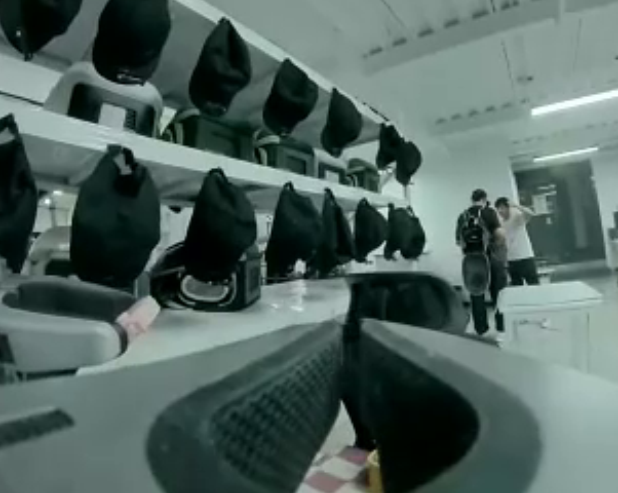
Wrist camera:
Q: How far off is point (415, 253) from whoever took this picture?
[A] 276.8 cm [B] 154.0 cm
A: B
Q: How far is point (196, 116) from me, looking through this camera?
[A] 82.5 cm [B] 166.0 cm [C] 334.0 cm [D] 671.8 cm
A: A
Q: Tell me how far into the scene point (592, 181) sits, measured from the camera.
[A] 323.8 cm [B] 163.1 cm
A: A
Q: what is distance of point (339, 7) to the camera
[A] 675.4 cm [B] 174.6 cm [C] 343.4 cm [D] 88.7 cm
A: B
Q: is point (364, 210) further away than 300 cm from cam
[A] No [B] Yes
A: A
Q: From this vantage point, how far off is point (276, 171)?
[A] 211.8 cm [B] 86.9 cm [C] 55.7 cm [D] 135.7 cm
A: B
